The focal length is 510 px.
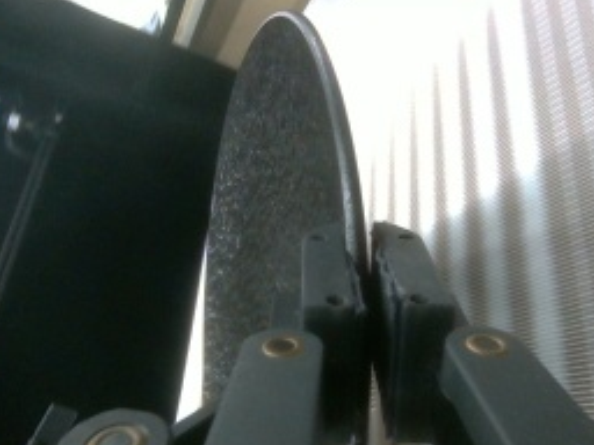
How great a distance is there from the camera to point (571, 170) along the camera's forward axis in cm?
20.2

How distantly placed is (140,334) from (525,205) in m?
1.427

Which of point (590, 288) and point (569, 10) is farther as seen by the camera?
point (569, 10)

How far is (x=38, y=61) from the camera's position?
4.648 ft

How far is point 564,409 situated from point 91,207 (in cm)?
153.0

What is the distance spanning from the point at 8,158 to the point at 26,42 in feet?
1.066

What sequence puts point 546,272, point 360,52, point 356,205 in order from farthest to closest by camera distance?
point 360,52 > point 546,272 > point 356,205

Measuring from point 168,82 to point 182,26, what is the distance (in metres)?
0.298

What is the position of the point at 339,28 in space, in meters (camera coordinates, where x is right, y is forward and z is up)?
(0.043, 0.504, 0.193)

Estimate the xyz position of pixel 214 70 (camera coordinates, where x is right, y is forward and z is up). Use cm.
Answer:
(-24.8, 154.0, 46.0)

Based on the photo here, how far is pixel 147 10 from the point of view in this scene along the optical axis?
59.43 inches

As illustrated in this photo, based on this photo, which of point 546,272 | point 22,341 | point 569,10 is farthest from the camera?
point 22,341

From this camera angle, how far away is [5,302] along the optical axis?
1393 millimetres

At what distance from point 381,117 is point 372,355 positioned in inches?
11.98

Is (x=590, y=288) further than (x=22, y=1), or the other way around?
(x=22, y=1)

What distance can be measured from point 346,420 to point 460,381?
25 mm

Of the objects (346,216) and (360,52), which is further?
(360,52)

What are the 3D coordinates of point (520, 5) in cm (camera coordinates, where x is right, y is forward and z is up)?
(11.5, 25.5, 11.1)

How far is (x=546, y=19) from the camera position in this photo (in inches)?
9.26

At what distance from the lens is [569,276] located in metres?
0.190

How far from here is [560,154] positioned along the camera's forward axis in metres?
0.209

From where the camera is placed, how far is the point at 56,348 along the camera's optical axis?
142.5 centimetres

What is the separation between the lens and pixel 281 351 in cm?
7.0
